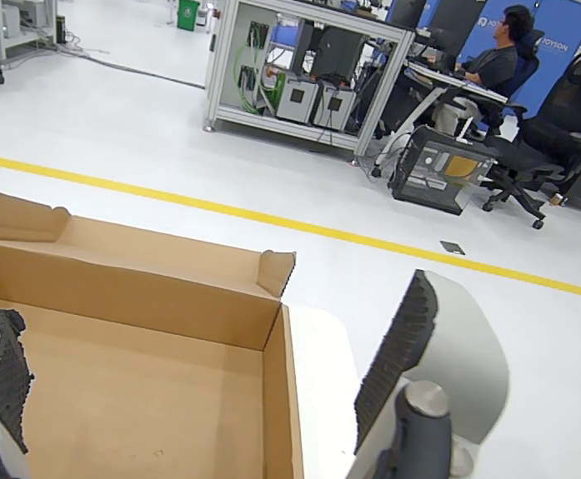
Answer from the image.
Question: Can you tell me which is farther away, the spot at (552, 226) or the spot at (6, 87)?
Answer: The spot at (552, 226)

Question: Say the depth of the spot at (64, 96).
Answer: About 2.63 meters

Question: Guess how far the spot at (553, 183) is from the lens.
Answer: About 3.47 meters

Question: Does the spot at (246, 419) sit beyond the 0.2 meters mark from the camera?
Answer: Yes

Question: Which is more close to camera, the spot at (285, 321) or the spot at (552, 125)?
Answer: The spot at (285, 321)

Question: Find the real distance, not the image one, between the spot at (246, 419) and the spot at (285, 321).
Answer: About 0.10 meters

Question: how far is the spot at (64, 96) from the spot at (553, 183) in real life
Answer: About 3.75 meters

